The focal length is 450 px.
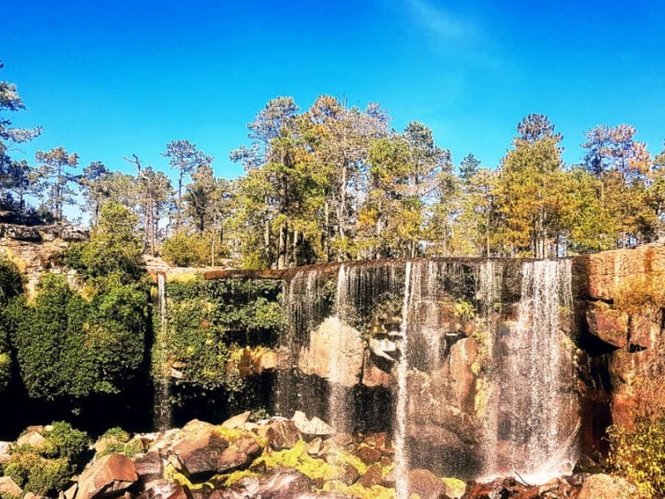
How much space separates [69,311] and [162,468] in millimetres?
8274

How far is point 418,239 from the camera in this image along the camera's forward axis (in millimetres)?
30746

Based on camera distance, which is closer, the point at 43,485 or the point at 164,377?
the point at 43,485

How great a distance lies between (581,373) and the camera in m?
17.3

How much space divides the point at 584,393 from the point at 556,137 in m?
42.3

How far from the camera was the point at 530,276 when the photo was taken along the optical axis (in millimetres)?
18007

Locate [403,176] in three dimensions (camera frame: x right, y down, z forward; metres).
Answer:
(4.86, -4.95, 30.53)

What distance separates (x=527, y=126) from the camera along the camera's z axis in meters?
54.5

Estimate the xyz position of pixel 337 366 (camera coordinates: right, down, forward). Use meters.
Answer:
(0.22, 5.65, 21.81)

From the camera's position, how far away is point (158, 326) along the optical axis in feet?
75.8

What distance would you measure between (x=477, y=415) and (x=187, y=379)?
14.0 meters

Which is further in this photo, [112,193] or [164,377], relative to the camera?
[112,193]

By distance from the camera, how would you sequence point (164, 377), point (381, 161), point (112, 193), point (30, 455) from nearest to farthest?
point (30, 455)
point (164, 377)
point (381, 161)
point (112, 193)

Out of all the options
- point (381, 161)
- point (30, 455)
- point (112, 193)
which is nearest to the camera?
point (30, 455)

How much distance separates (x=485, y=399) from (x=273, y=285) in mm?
11323

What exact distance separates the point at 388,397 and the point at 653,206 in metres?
23.8

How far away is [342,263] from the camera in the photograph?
21247mm

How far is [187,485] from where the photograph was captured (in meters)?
18.4

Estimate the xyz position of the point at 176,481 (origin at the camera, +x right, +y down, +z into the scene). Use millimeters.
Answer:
(-6494, 9685, 18893)

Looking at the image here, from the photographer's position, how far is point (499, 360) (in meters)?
18.6

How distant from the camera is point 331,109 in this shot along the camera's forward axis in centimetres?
3114

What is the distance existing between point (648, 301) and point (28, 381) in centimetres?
2487
